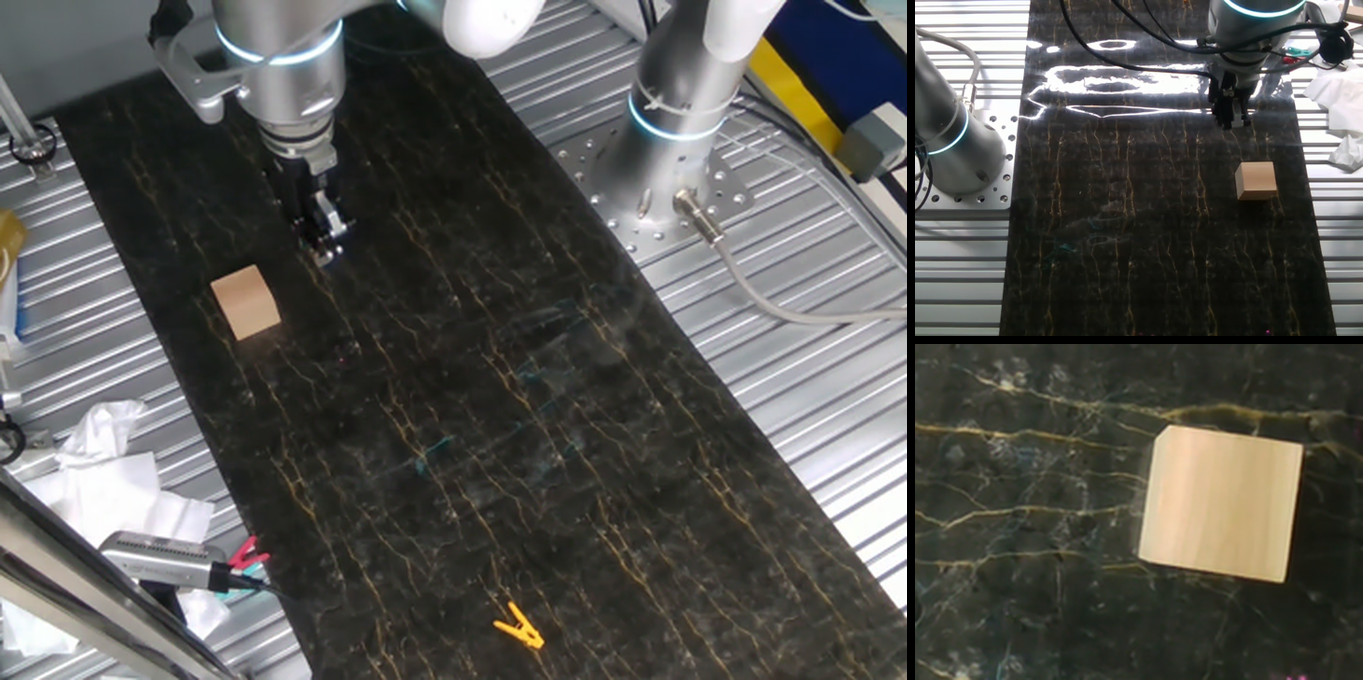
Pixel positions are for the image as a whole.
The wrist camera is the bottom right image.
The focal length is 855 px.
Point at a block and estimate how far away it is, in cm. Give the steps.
Pixel: (1220, 502)
Endpoints: (1210, 573), (1231, 434)
Size in the image = √((1231 - 1210)² + (573 - 434)²) = 141 px
Actual size ≈ 6.1 cm
Distance from the camera = focal length · actual size / size in the image = 855 · 6.1 / 141 = 37.0 cm
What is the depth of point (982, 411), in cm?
43.0
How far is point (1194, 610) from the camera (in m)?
0.426
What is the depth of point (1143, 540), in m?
0.415
